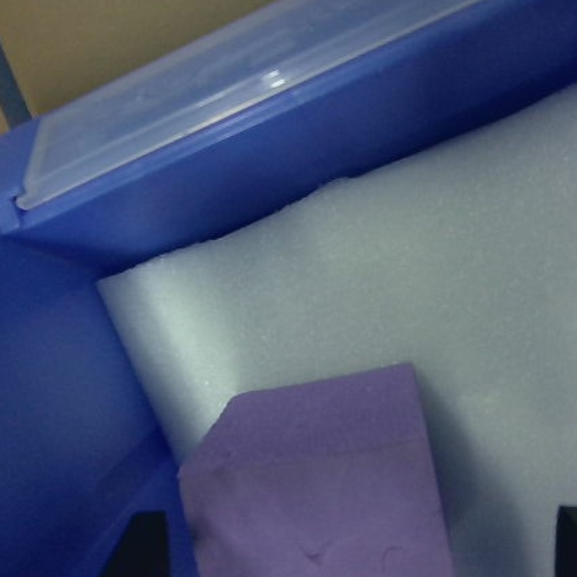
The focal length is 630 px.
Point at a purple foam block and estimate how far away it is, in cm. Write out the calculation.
Location: (311, 502)
Edges: (195, 540), (437, 491)
Apparent size = √((437 − 195)² + (540 − 491)²) = 247 px
True size ≈ 5.8 cm
Depth = focal length × true size ÷ apparent size = 630 × 5.8 ÷ 247 = 14.8 cm
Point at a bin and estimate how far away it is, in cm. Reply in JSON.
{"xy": [32, 447], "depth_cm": 15.6}
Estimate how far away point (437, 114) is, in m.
0.181
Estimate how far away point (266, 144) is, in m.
0.169
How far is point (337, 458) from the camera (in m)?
0.143
